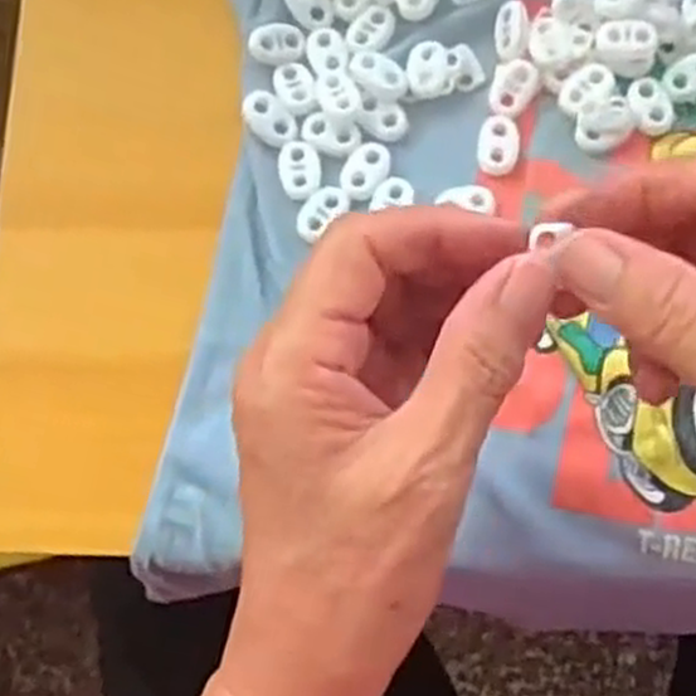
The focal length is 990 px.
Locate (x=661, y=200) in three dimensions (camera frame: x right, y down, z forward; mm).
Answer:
(79, -37, 242)

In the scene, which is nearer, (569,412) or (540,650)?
(569,412)

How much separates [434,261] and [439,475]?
0.186 ft

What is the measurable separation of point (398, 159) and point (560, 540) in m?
0.153

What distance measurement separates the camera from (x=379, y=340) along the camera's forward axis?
289 millimetres

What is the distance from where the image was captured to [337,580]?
0.236 meters

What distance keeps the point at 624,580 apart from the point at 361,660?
130mm

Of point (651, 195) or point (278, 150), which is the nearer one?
point (651, 195)

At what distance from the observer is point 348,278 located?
249 mm

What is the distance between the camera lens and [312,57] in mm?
381

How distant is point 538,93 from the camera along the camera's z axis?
36.9 cm

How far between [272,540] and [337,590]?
0.067 feet

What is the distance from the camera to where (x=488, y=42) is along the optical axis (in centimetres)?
37.7

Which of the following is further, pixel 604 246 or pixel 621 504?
pixel 621 504

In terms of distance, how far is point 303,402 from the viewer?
0.240m

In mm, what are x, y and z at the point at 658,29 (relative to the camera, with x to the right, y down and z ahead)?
(115, -118, 357)

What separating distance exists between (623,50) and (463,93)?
62 mm

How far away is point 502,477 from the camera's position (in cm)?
34.0

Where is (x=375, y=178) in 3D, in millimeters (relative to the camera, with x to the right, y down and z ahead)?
(11, -63, 369)

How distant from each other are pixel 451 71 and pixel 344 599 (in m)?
0.217

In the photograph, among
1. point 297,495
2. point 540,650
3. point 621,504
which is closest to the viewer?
point 297,495

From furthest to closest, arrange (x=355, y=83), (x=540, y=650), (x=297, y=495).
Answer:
(x=540, y=650), (x=355, y=83), (x=297, y=495)

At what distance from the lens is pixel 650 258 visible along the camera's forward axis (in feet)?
0.783
